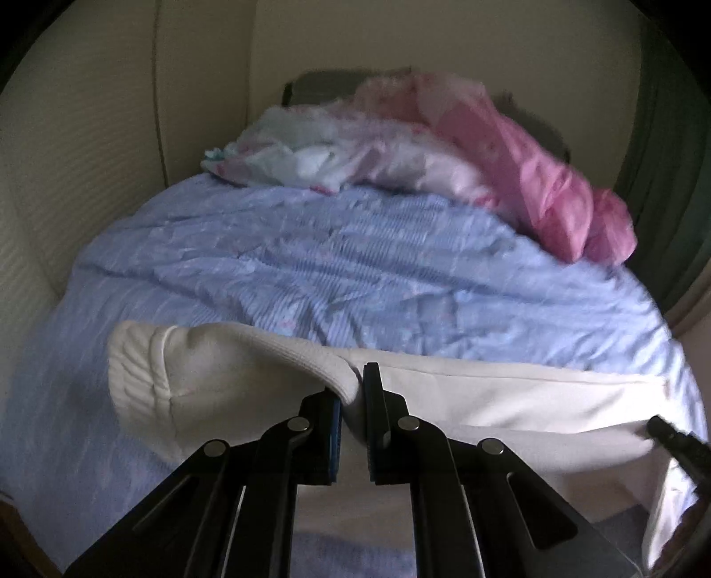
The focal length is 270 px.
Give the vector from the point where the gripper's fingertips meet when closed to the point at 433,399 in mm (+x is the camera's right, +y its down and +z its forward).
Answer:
(92, 76, 156)

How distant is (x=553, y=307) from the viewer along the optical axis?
0.421 m

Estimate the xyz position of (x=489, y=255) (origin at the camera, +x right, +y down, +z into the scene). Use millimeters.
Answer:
(250, -86, 449)

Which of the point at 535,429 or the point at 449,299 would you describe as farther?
the point at 449,299

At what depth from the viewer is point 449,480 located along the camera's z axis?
0.159ft

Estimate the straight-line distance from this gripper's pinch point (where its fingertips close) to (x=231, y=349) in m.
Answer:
0.067

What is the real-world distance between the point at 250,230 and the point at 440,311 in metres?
0.360

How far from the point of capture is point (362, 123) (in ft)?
2.077

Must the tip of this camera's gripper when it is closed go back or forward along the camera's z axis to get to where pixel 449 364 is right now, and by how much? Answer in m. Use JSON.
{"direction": "forward", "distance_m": 0.188}

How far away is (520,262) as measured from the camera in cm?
44.4

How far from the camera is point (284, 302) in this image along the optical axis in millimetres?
363

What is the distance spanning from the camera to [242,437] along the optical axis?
0.131m

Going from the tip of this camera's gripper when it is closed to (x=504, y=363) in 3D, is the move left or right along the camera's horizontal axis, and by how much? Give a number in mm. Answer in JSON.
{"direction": "right", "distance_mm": 208}

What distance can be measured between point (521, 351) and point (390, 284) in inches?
9.04

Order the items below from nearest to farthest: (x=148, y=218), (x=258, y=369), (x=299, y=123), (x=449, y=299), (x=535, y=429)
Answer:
(x=258, y=369) → (x=535, y=429) → (x=449, y=299) → (x=148, y=218) → (x=299, y=123)

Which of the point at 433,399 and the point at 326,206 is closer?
the point at 433,399

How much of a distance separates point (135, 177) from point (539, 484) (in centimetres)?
154.9

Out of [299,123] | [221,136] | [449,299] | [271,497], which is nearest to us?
[271,497]

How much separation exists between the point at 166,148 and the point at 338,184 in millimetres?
1187

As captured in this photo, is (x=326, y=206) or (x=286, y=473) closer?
(x=286, y=473)

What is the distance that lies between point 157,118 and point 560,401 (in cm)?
176.2

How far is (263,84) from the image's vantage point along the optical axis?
143.3 cm

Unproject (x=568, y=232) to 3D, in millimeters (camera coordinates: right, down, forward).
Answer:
(520, -168, 488)

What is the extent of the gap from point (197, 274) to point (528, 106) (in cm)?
209.7

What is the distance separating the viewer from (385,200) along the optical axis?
553 mm

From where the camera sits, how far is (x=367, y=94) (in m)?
0.837

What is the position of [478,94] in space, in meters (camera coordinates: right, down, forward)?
(0.317, -0.522, 0.478)
